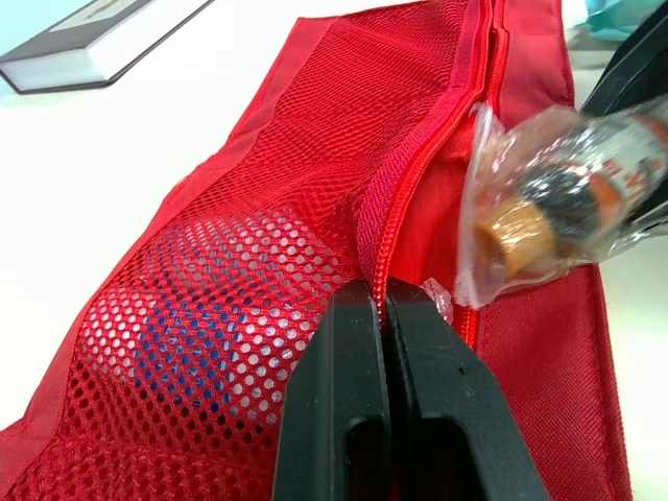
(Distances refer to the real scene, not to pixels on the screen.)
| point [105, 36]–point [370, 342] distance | 45.9 cm |
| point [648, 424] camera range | 9.3 cm |
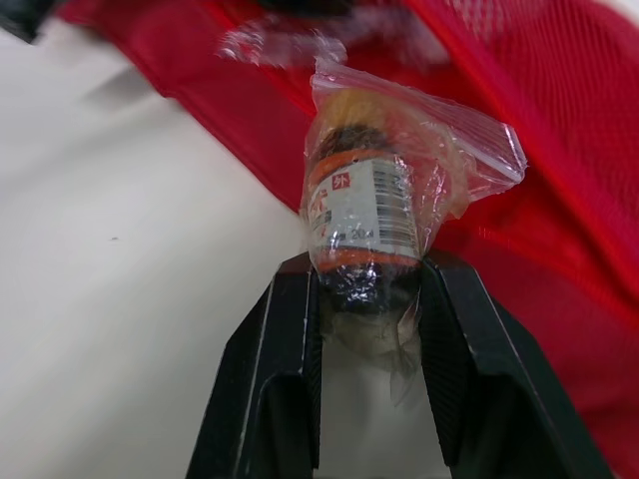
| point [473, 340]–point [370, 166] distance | 4.2 cm |
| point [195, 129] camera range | 13.7 cm |
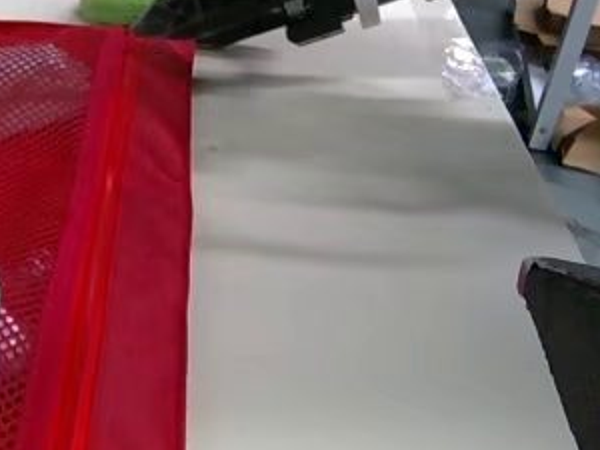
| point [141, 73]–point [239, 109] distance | 5.4 cm |
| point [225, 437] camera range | 25.8 cm |
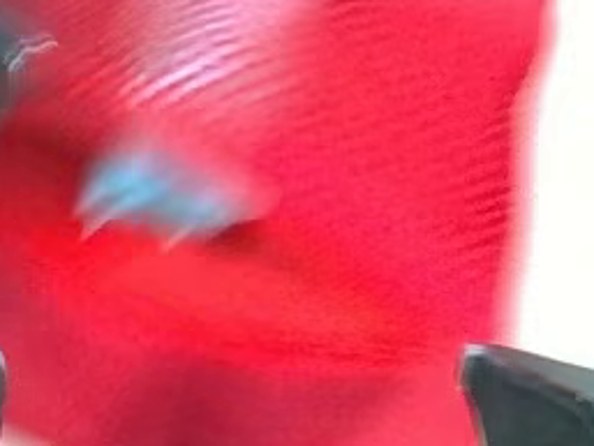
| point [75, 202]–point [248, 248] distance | 3.5 cm |
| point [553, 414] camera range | 8.6 cm |
